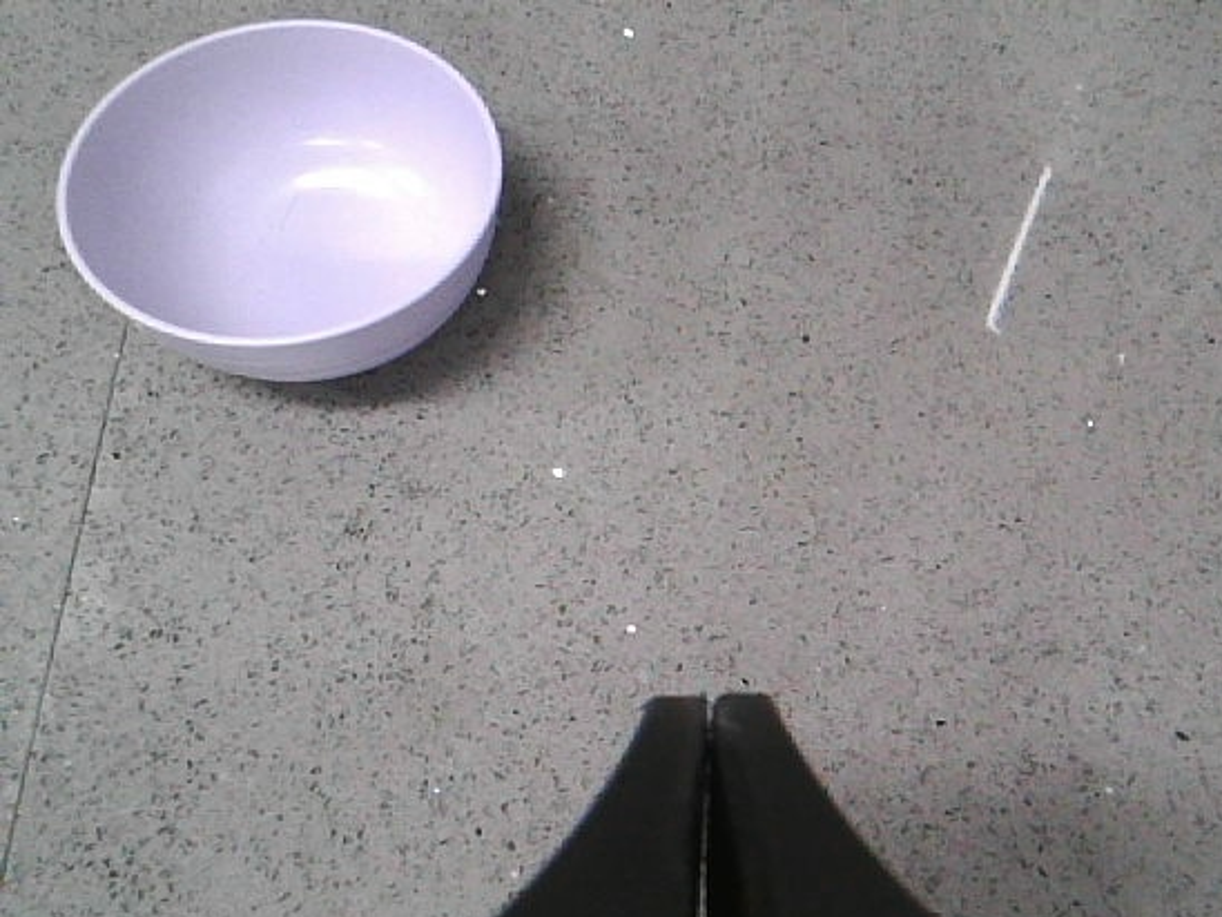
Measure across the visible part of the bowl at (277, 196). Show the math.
True span ≈ 13.3 cm
Edge pixels: (64, 160), (491, 232)
Span in the image = √((491 - 64)² + (232 - 160)²) = 433 px
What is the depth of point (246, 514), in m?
0.355
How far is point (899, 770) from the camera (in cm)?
32.8
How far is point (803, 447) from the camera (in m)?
0.378
